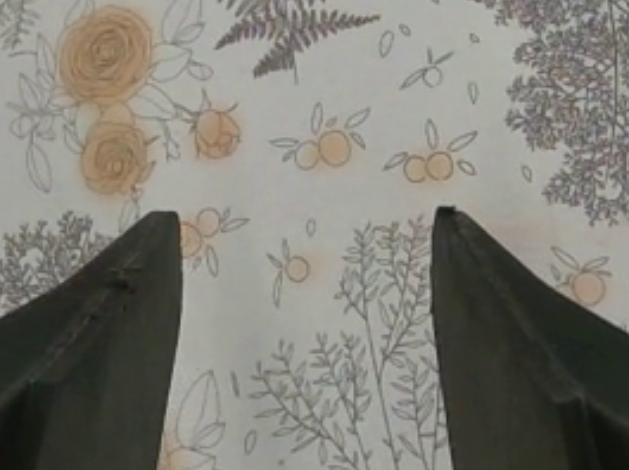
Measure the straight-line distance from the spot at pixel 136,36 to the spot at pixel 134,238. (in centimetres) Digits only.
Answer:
23
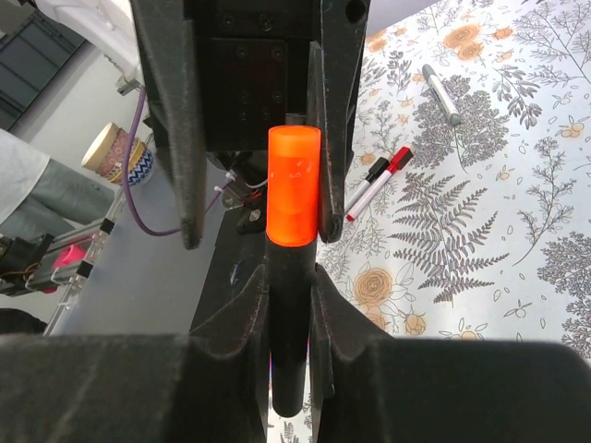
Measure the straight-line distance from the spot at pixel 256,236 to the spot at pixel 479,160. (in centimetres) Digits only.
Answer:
29
